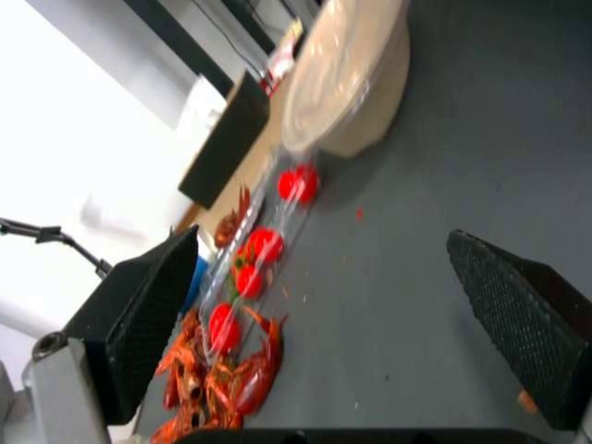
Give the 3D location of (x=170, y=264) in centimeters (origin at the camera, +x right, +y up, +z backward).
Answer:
(-4.0, -1.0, -9.4)

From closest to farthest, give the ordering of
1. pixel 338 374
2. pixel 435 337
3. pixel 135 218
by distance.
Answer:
pixel 435 337 < pixel 338 374 < pixel 135 218

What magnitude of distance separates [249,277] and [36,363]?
25.9 cm

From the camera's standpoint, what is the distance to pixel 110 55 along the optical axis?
0.678 meters

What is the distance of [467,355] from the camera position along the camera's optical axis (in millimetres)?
149

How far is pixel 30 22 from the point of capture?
58.7 cm

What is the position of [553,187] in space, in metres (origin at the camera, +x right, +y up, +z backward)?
(0.131, 0.013, -0.150)

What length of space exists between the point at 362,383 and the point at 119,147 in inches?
27.42

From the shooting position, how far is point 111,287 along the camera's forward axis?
81 mm

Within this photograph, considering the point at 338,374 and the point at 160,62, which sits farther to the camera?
the point at 160,62

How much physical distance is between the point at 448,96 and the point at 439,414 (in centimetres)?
17.8

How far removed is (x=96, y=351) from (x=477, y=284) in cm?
11.6

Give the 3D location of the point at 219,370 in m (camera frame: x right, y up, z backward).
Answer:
(-0.074, -0.109, -0.289)

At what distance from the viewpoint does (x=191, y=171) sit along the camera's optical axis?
0.640m

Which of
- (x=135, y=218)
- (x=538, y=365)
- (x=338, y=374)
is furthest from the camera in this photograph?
(x=135, y=218)

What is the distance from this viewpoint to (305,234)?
31.6 centimetres

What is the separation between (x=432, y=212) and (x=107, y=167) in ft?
2.617

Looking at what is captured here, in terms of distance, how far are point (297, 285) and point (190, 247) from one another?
18.9 centimetres

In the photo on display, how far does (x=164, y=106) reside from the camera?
0.740m

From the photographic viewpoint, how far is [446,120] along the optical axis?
226 mm

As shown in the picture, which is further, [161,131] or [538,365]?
[161,131]

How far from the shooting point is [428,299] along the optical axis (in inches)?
7.01

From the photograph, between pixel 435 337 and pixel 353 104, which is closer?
pixel 435 337
